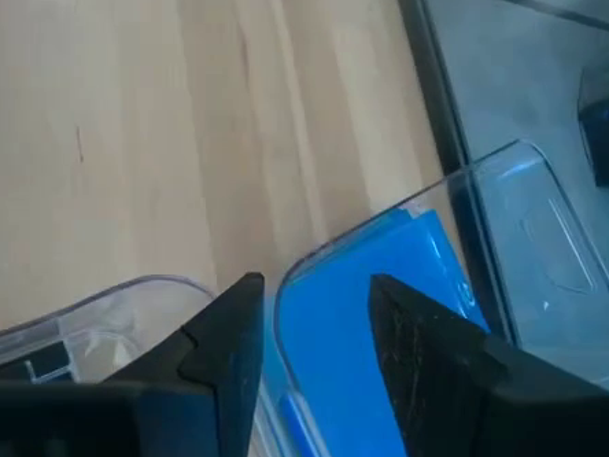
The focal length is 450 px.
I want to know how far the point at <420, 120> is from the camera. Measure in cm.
It's about 42.6 cm away.

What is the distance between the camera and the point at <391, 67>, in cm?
42.3 cm from the camera.

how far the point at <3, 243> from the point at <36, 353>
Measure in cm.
Approximately 5.9 cm.

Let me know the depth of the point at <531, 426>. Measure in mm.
Depth: 51 mm.

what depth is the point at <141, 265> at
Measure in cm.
Roughly 25.4 cm.

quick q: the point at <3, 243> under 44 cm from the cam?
Yes

